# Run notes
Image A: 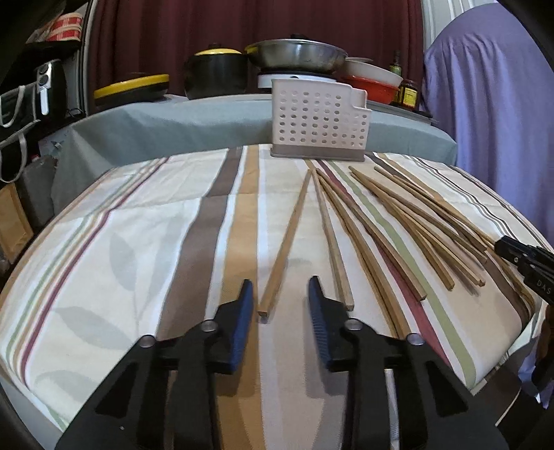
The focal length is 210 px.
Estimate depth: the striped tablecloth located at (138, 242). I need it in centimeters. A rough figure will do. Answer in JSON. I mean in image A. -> {"result_cm": 17}
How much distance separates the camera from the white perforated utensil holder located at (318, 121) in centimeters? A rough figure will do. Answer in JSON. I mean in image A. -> {"result_cm": 33}
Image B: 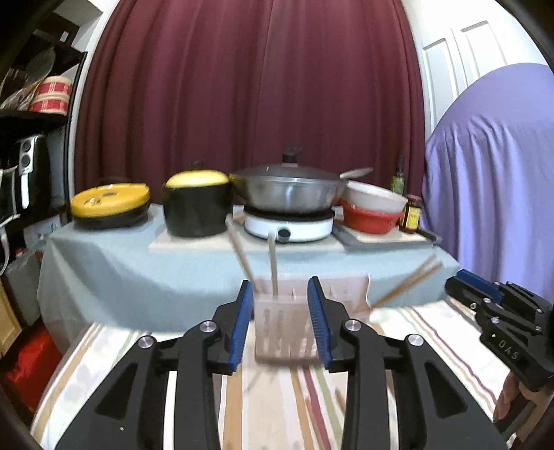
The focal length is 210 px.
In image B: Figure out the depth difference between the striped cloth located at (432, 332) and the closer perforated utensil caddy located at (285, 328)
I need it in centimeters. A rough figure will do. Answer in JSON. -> {"result_cm": 7}
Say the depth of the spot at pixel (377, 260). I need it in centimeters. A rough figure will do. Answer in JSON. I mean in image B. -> {"result_cm": 52}
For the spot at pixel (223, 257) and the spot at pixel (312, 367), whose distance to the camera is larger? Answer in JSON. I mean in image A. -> {"result": "spot at pixel (223, 257)"}
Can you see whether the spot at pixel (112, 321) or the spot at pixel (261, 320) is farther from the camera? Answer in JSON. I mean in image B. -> {"result": "spot at pixel (112, 321)"}
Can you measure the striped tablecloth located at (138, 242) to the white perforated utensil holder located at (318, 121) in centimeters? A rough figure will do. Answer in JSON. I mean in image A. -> {"result_cm": 33}
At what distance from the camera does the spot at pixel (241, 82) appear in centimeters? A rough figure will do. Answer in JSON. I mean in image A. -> {"result_cm": 56}
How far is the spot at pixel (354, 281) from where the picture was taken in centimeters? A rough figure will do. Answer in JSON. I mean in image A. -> {"result_cm": 14}
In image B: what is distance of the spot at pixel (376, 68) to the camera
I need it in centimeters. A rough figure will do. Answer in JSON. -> {"result_cm": 76}
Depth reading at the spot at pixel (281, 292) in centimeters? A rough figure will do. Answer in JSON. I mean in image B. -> {"result_cm": 32}
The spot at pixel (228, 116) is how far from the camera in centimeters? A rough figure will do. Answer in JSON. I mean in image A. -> {"result_cm": 46}
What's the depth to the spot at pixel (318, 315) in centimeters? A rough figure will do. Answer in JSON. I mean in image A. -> {"result_cm": 9}
